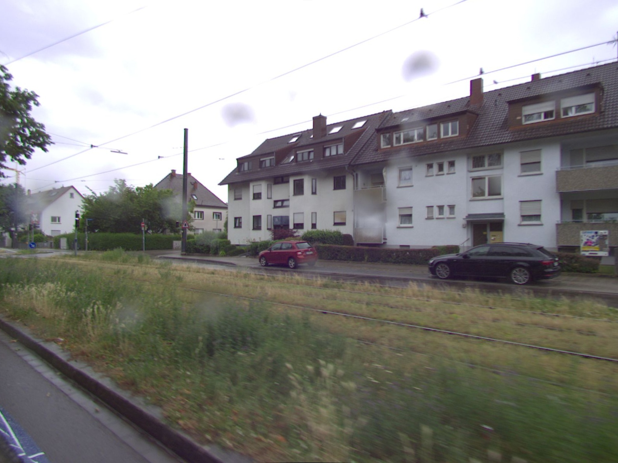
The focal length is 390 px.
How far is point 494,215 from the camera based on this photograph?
23001 mm

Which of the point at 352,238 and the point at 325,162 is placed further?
the point at 325,162

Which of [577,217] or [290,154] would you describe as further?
[290,154]

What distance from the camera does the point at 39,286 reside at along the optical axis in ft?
27.2

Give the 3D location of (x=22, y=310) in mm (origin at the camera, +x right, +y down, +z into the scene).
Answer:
(-4870, 1295, 6572)

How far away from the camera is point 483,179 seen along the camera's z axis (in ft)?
77.8

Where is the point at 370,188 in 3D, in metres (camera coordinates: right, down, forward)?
(4.47, -3.04, 27.71)

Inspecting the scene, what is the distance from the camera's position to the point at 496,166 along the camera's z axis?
22916mm

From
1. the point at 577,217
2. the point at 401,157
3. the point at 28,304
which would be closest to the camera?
the point at 28,304

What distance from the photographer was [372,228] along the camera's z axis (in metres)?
29.9

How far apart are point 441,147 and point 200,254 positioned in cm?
2169

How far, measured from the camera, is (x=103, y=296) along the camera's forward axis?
29.9ft

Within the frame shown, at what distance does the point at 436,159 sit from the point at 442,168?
1.10 m

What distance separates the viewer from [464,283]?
48.0ft

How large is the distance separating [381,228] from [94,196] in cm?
3626

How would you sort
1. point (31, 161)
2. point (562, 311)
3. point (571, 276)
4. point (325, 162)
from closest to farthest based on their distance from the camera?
1. point (562, 311)
2. point (31, 161)
3. point (571, 276)
4. point (325, 162)

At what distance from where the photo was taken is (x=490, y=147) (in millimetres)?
22938

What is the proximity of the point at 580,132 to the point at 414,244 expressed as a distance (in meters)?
11.0

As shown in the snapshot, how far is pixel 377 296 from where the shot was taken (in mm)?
10637

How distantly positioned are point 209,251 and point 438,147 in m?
20.3

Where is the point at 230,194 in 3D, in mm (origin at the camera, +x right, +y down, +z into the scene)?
(-7943, -3677, 39250)

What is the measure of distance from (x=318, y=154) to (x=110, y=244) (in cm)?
2911

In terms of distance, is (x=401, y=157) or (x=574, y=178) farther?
(x=401, y=157)
